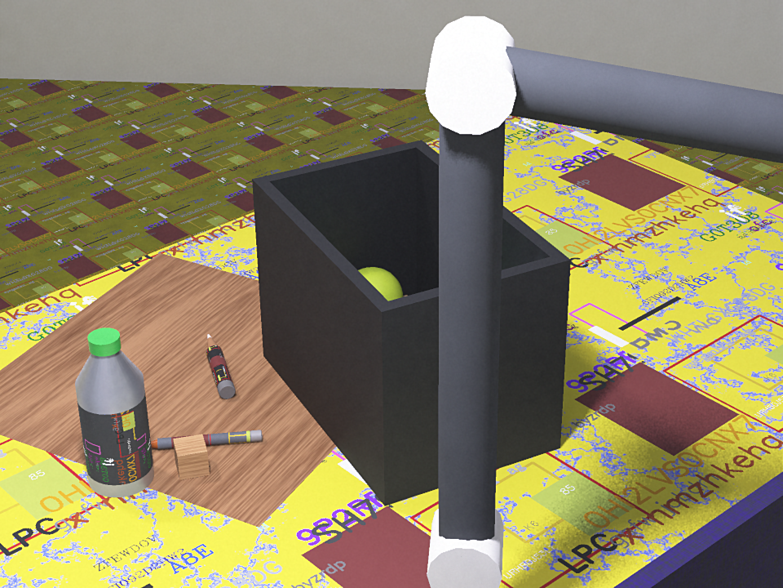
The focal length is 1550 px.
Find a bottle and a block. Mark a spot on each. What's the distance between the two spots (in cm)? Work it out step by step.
Bottle: pixel (113, 419), depth: about 146.5 cm
Block: pixel (191, 456), depth: about 152.3 cm
Gap in the image plane: about 7.8 cm
Depth gap = 152.3 - 146.5 = 5.8 cm
Distance = sqrt(gap in the image plane^2 + depth gap^2) = sqrt(7.8^2 + 5.8^2) = 9.7 cm
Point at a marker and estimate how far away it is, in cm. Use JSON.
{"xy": [214, 438], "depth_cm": 157.7}
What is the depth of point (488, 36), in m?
1.037
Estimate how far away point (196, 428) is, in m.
1.609
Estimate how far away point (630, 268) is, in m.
1.885
